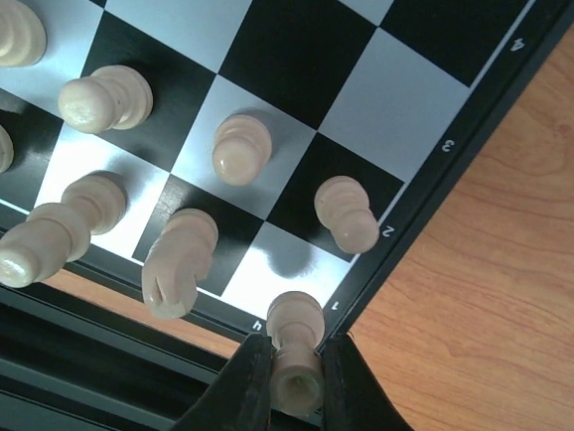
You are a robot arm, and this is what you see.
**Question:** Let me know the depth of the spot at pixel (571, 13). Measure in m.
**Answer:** About 0.102 meters from the camera.

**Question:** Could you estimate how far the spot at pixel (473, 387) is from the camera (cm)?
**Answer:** It's 17.1 centimeters away.

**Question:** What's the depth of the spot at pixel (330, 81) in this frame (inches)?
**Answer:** 4.2 inches or so.

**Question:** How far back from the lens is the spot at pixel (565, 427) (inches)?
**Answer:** I'd estimate 7.1 inches.

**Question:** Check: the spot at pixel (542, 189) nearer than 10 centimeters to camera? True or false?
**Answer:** False.

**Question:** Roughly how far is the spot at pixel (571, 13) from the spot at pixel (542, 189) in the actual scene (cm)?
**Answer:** It comes to 5.9 centimeters.

